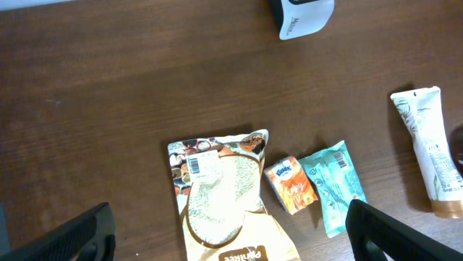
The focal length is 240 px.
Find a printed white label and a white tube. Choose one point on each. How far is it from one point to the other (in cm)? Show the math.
Printed white label: at (203, 162), depth ≈ 35.7 cm
White tube: at (417, 102), depth ≈ 39.8 cm
Gap across the image ≈ 37.2 cm
Depth gap = 39.8 - 35.7 = 4.1 cm
Straight-line distance = √(gap across the image² + depth gap²) = √(37.2² + 4.1²) = 37.4 cm
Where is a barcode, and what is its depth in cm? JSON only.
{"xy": [338, 155], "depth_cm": 36.2}
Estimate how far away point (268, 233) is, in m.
0.337
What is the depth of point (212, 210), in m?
0.347
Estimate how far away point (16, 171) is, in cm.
34.0
